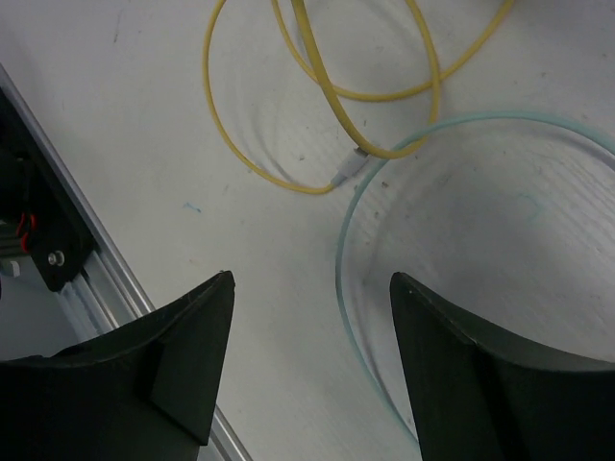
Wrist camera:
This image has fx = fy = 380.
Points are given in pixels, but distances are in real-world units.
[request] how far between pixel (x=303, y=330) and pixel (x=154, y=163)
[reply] around 15.8 centimeters
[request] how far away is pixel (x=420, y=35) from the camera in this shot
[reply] around 17.6 centimeters
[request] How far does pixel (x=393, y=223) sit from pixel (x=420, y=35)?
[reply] around 9.0 centimeters
